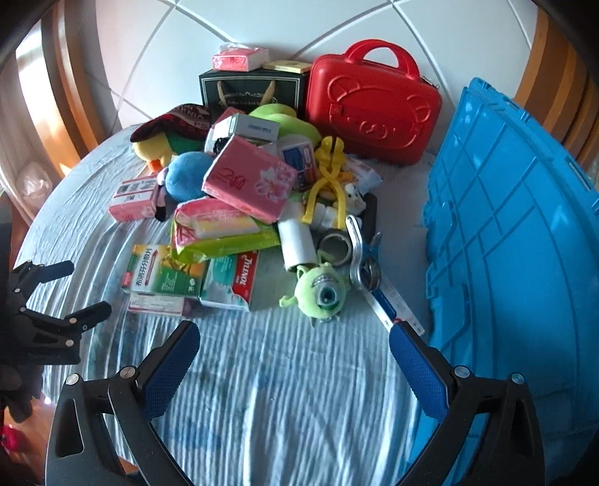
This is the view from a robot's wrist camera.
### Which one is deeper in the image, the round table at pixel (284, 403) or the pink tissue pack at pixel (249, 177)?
pink tissue pack

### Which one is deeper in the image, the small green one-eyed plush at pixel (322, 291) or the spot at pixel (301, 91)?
spot at pixel (301, 91)

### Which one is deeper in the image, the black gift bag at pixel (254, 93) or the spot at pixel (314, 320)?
black gift bag at pixel (254, 93)

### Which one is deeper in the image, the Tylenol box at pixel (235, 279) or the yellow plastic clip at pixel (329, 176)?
yellow plastic clip

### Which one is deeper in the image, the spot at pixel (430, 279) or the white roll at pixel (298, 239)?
white roll at pixel (298, 239)

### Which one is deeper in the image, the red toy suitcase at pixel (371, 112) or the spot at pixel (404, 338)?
red toy suitcase at pixel (371, 112)

